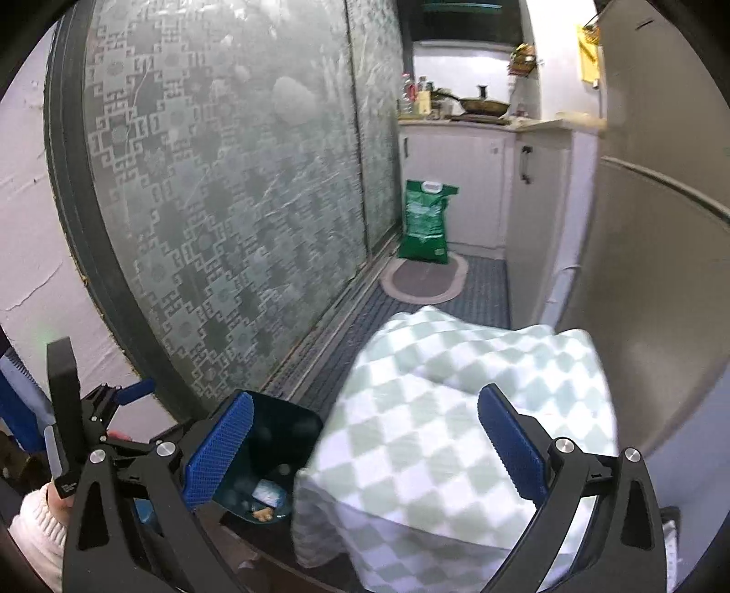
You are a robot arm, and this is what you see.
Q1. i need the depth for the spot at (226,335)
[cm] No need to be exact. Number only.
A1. 53

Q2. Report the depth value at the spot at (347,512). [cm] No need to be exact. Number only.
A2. 18

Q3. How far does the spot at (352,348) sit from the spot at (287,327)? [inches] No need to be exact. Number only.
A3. 12

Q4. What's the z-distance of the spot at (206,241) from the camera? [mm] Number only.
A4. 442

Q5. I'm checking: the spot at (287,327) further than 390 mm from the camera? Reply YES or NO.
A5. YES

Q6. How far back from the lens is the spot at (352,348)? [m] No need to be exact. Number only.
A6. 0.96

